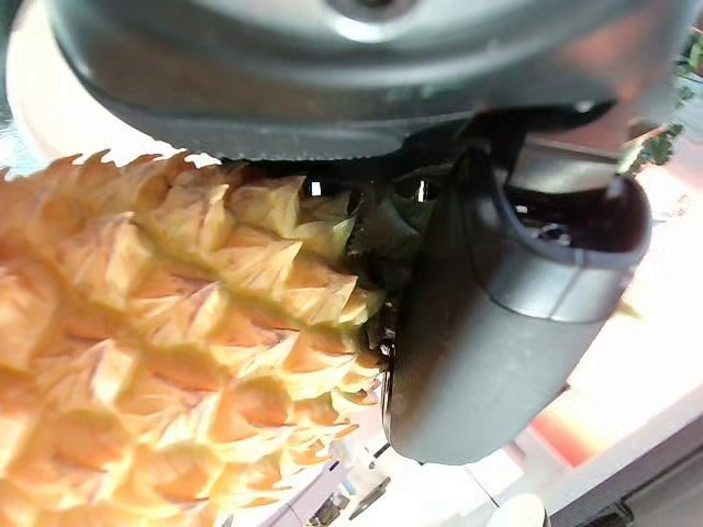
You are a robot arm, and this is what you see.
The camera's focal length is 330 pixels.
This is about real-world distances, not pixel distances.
point-to-point distance pixel <401, 434>–pixel <551, 365>: 0.040 m
pixel <47, 250> depth (from camera): 0.065 m
pixel <245, 369> z-depth: 0.074 m
3D distance between pixel <47, 250> and pixel <129, 378>: 0.030 m
distance from camera to pixel <551, 365>: 0.065 m
